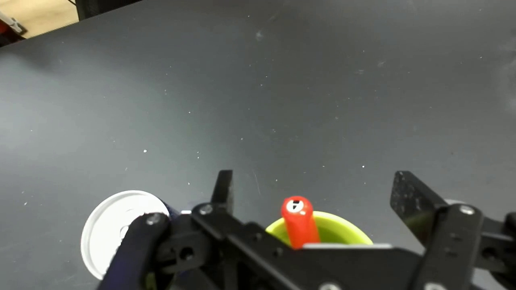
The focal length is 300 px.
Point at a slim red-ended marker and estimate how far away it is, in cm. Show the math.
Pixel: (296, 208)
Edges: (286, 225), (313, 217)
Span in the image = √((313 − 286)² + (225 − 217)²) = 28 px
Actual span ≈ 1.5 cm
Distance from the camera = focal length × actual span ÷ span in the image = 300 × 1.5 ÷ 28 = 16.1 cm
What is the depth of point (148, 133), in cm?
31.3
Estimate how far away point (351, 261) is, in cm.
9.0
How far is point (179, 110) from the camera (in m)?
0.323
